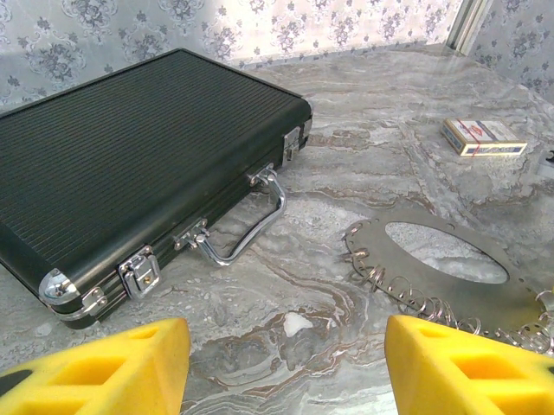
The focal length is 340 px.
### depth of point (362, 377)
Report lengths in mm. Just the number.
233

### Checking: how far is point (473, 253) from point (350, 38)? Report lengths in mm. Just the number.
483

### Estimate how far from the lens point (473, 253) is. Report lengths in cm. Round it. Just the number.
32

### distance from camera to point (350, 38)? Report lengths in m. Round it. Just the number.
0.63

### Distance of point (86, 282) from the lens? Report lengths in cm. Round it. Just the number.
20

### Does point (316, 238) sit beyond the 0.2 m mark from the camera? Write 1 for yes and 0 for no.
1

